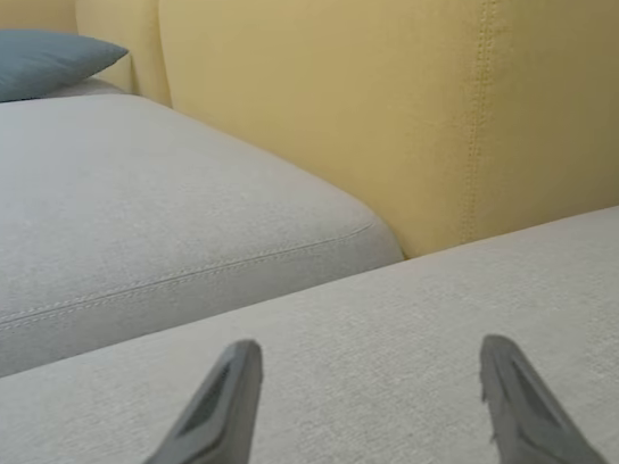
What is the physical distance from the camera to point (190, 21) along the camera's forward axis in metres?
1.244

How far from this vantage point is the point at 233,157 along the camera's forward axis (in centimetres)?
78.8

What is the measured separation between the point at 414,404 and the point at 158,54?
57.17 inches

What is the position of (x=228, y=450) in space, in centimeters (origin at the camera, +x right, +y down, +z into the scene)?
(-1.2, 3.2, 7.9)

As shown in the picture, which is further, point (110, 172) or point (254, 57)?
point (254, 57)

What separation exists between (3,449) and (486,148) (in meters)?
0.491

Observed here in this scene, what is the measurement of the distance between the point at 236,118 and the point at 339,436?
0.934 m

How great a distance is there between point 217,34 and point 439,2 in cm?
63.9

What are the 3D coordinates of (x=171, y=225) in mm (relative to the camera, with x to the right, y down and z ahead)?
(-132, -5, 556)

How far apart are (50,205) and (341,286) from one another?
362mm

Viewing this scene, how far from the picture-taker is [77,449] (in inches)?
9.14

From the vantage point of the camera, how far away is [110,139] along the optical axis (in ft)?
2.892

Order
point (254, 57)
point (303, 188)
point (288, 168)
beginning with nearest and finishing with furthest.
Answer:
point (303, 188)
point (288, 168)
point (254, 57)

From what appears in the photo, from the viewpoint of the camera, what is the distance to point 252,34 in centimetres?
97.0

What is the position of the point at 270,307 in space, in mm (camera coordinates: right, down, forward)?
(-24, 48, 352)

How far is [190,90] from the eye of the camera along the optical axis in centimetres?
133.4

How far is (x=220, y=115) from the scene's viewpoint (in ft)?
3.862

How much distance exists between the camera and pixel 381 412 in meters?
0.233

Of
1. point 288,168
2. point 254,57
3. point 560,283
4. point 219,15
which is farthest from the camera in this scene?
point 219,15

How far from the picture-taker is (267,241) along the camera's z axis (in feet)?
1.810

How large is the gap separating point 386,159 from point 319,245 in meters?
0.166

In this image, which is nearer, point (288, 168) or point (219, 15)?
point (288, 168)

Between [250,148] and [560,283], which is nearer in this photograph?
[560,283]
